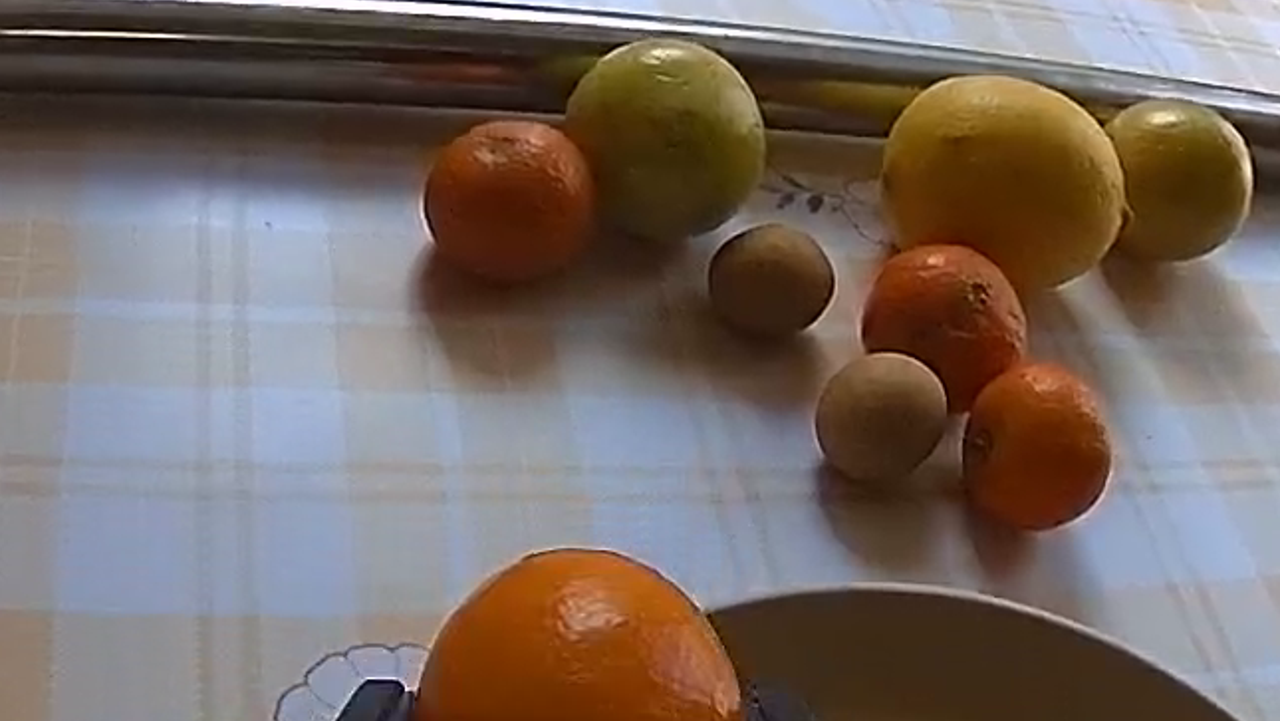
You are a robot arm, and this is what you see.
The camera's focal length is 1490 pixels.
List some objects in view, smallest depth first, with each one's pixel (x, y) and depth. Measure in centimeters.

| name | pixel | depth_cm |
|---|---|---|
| green lime | [671, 136] | 33.4 |
| yellow lemon | [1013, 171] | 33.9 |
| green lime | [1187, 175] | 37.5 |

